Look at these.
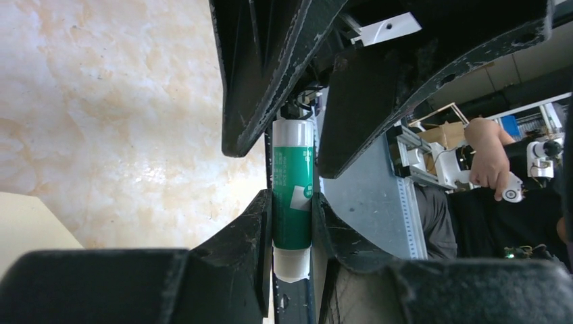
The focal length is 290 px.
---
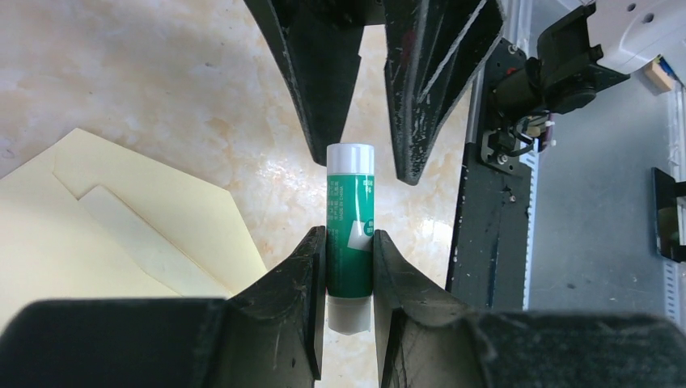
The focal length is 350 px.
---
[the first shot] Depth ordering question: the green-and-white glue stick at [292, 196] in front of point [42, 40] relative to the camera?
yes
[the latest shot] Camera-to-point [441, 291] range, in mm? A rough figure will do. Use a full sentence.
Point [441, 291] is at a depth of 83 millimeters.
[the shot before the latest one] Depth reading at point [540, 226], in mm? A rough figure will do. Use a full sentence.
From the look of it, point [540, 226] is 858 millimeters from the camera.
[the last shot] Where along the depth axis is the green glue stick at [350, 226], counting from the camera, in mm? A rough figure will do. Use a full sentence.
From the look of it, the green glue stick at [350, 226] is 134 millimeters from the camera.
